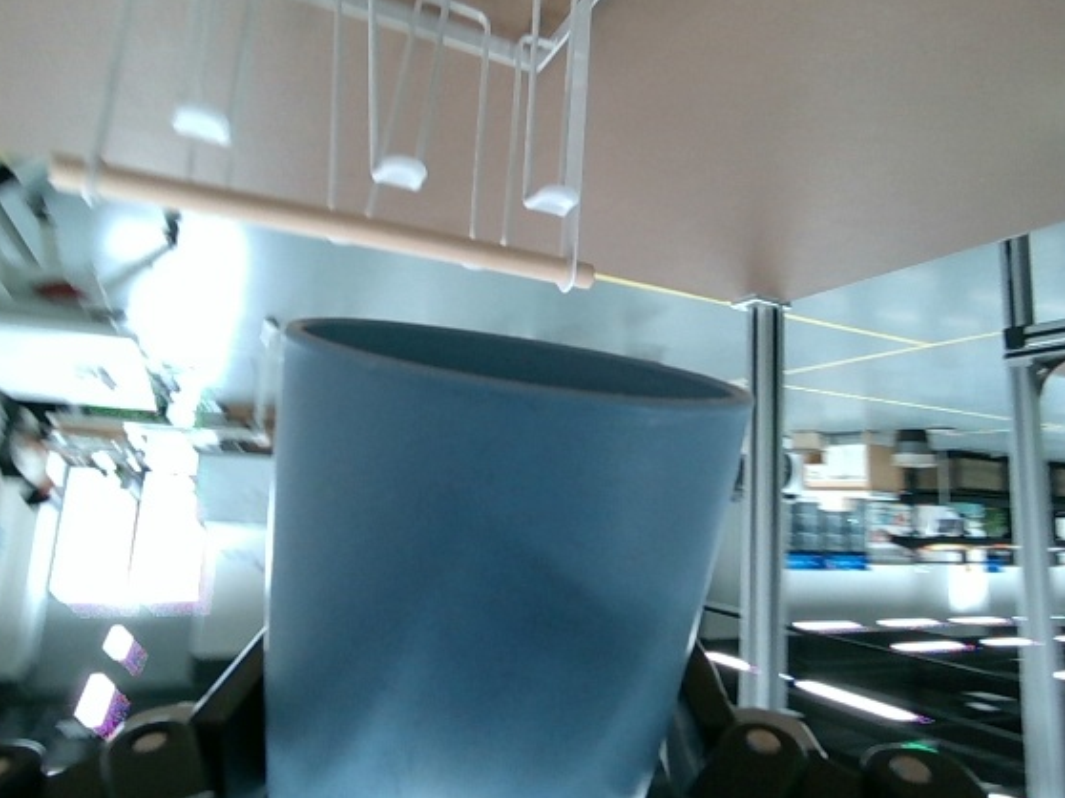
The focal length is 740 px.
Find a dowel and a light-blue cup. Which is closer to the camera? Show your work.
Dowel: pixel (313, 216), depth ≈ 33.4 cm
Light-blue cup: pixel (493, 569), depth ≈ 9.4 cm
Comparison: 9.4 < 33.4
Answer: light-blue cup
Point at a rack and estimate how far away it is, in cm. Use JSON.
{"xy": [390, 92], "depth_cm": 53.4}
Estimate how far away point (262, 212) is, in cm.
32.5
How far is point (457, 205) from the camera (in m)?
0.75
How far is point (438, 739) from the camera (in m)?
0.10
